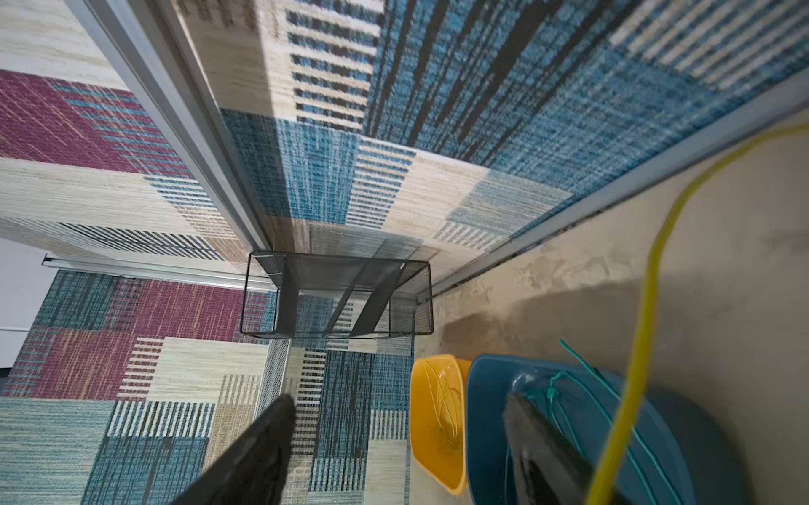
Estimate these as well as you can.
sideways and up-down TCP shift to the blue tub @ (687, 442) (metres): 0.157 to the right, then 0.069 down
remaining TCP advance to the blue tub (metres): 0.030
